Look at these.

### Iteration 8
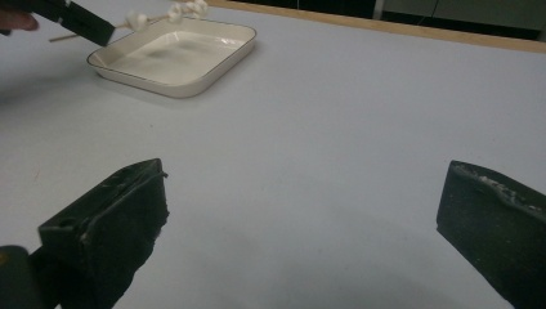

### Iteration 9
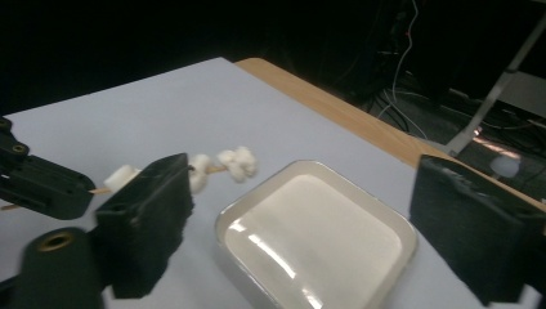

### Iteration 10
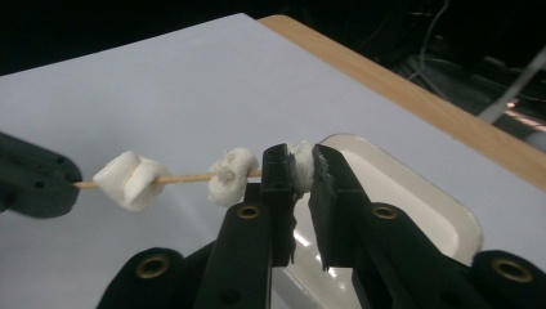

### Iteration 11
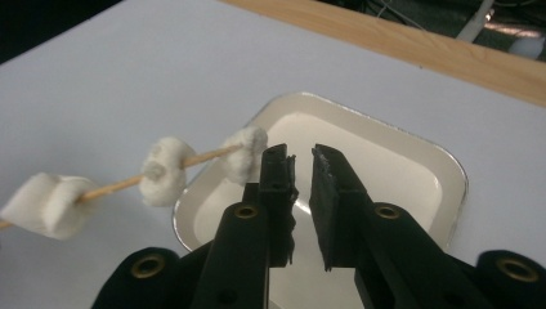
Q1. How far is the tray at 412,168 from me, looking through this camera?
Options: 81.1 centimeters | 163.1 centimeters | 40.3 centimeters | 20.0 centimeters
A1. 20.0 centimeters

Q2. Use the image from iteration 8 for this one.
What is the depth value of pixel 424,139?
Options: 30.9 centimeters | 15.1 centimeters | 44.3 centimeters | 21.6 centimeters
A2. 21.6 centimeters

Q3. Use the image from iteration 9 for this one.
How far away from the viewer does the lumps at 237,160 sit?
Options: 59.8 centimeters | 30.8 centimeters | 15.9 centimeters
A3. 15.9 centimeters

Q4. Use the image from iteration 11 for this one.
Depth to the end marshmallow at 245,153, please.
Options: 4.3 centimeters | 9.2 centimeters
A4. 9.2 centimeters

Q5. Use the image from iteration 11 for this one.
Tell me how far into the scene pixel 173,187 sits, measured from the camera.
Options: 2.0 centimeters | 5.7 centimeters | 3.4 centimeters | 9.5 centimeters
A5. 9.5 centimeters

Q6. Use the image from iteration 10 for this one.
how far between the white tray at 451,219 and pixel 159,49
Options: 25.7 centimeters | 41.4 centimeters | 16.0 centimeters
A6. 41.4 centimeters

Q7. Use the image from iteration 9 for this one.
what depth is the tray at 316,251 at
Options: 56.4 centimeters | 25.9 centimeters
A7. 25.9 centimeters

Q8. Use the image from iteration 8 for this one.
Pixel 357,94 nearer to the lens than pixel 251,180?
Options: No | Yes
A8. No

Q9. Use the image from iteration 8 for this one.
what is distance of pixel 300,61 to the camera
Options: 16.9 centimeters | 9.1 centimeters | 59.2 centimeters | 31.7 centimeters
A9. 31.7 centimeters

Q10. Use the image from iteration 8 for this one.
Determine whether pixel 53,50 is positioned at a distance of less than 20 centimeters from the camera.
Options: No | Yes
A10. No

